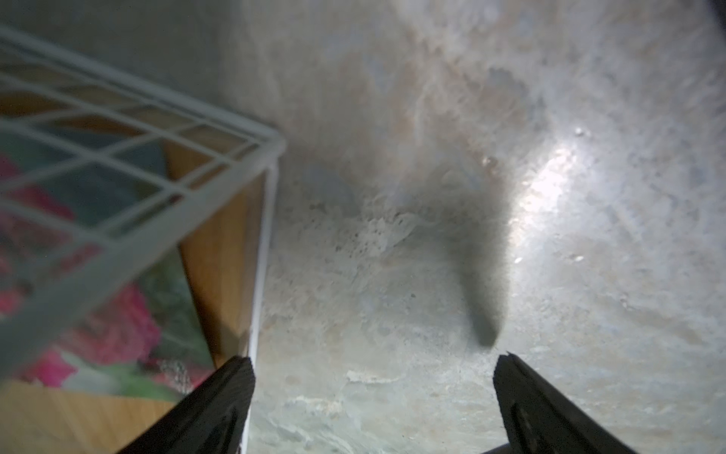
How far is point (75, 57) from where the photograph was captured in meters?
0.066

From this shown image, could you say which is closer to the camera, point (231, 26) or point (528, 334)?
point (231, 26)

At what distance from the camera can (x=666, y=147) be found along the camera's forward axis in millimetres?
65

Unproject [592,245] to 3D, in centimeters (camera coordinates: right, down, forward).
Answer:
(7.1, 0.6, 8.0)

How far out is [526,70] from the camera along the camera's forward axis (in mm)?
60

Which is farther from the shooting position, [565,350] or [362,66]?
[565,350]

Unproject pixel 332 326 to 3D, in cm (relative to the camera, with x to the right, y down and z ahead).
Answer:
(-1.5, 3.9, 10.5)

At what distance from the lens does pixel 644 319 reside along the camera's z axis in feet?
0.308

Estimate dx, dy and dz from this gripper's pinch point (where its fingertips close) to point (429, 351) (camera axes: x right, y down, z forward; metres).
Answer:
(0.025, 0.000, 0.013)

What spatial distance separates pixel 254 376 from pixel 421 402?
79mm

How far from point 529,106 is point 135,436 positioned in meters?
0.224

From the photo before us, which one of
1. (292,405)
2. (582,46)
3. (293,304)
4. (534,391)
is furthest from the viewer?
(292,405)

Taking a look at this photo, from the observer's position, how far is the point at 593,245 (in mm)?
80

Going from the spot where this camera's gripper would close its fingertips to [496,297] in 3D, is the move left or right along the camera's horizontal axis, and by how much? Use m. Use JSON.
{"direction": "right", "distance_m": 0.046}

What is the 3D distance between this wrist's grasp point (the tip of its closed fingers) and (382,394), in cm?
3.9

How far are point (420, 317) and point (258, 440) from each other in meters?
0.131

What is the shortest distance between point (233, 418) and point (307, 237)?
6.5cm

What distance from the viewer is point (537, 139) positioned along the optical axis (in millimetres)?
67

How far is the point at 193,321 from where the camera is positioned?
0.282 ft

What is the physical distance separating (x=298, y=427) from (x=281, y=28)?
17.1 centimetres

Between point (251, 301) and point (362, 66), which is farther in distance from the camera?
point (251, 301)

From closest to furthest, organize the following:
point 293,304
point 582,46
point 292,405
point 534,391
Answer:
point 582,46, point 534,391, point 293,304, point 292,405

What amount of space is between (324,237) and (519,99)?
66 millimetres

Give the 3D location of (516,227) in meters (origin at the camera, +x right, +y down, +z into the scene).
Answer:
(0.046, 0.001, 0.079)

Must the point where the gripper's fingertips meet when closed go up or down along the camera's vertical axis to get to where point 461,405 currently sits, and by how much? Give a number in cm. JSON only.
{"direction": "down", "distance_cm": 3.2}

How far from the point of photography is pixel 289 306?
10.1 centimetres

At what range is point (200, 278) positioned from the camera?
80 millimetres
